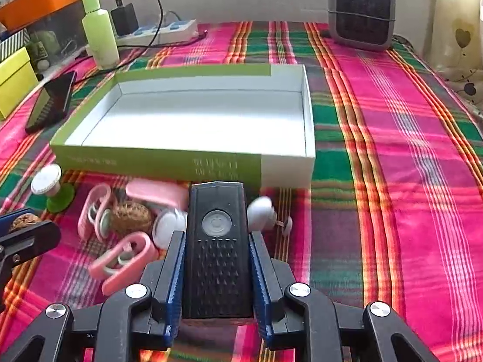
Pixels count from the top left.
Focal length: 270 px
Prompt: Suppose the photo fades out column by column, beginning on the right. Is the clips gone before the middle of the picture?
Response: no

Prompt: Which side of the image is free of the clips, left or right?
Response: right

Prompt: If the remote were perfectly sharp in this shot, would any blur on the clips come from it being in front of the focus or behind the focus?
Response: behind the focus

